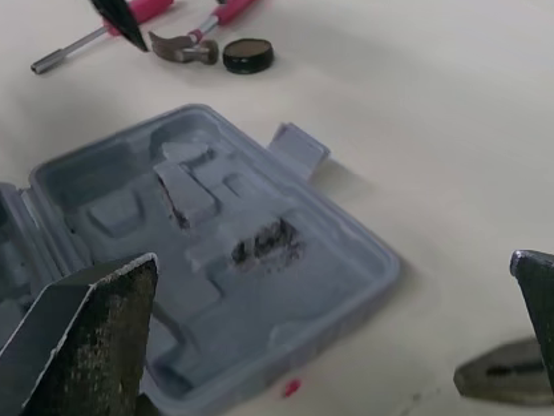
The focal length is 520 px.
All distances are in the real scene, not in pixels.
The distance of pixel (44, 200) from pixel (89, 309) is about 25.1cm.
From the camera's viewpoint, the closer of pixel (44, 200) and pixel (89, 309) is pixel (89, 309).
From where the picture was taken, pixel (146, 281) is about 9.5cm away.
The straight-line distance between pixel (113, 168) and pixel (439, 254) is 19.9cm.
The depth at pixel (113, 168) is 32.5cm.
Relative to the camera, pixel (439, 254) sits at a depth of 25.4cm.
